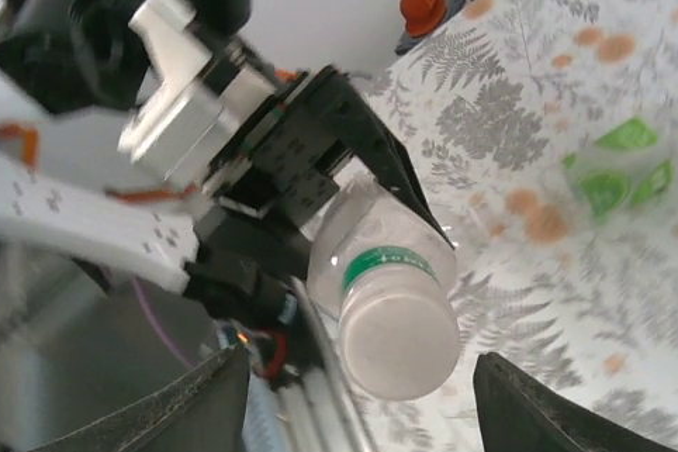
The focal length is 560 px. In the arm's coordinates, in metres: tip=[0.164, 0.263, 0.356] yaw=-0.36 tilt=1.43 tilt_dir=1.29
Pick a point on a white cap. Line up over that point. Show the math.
White cap: pixel (400, 341)
Where the gripper would land: (409, 401)
Gap right in the picture: about 0.003 m
Gap up in the picture: about 0.016 m
Picture right, in the arm's axes = (cos(yaw), sin(yaw)) = (cos(-0.36), sin(-0.36)) = (0.936, -0.352)
Picture up, in the arm's axes = (-sin(yaw), cos(yaw)) = (0.352, 0.936)
Move = gap right * picture right + gap up * picture up = 0.003 * (0.936, -0.352) + 0.016 * (0.352, 0.936) = (0.008, 0.014) m
Goal = tip + move = (0.164, 0.263) + (0.008, 0.014) = (0.172, 0.277) m
Length of the move = sqrt(0.008^2 + 0.014^2) = 0.016 m
Lined up already (within 0.02 m)? 0.016 < 0.02, so yes
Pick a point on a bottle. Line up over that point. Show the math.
Bottle: pixel (381, 271)
Where the gripper would land: (409, 401)
Gap right in the picture: about -0.004 m
Gap up in the picture: about 0.044 m
Picture right, in the arm's axes = (cos(yaw), sin(yaw)) = (cos(-0.36), sin(-0.36)) = (0.936, -0.352)
Picture up, in the arm's axes = (-sin(yaw), cos(yaw)) = (0.352, 0.936)
Move = gap right * picture right + gap up * picture up = -0.004 * (0.936, -0.352) + 0.044 * (0.352, 0.936) = (0.012, 0.043) m
Goal = tip + move = (0.164, 0.263) + (0.012, 0.043) = (0.176, 0.306) m
Length of the move = sqrt(0.012^2 + 0.043^2) = 0.045 m
Lined up already (within 0.02 m)? 0.045 >= 0.02, so no
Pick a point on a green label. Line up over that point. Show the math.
Green label: pixel (632, 137)
Where the gripper would land: (409, 401)
Gap right in the picture: about 0.113 m
Gap up in the picture: about 0.294 m
Picture right, in the arm's axes = (cos(yaw), sin(yaw)) = (cos(-0.36), sin(-0.36)) = (0.936, -0.352)
Picture up, in the arm's axes = (-sin(yaw), cos(yaw)) = (0.352, 0.936)
Move = gap right * picture right + gap up * picture up = 0.113 * (0.936, -0.352) + 0.294 * (0.352, 0.936) = (0.209, 0.235) m
Goal = tip + move = (0.164, 0.263) + (0.209, 0.235) = (0.373, 0.498) m
Length of the move = sqrt(0.209^2 + 0.235^2) = 0.314 m
Lined up already (within 0.02 m)? 0.314 >= 0.02, so no
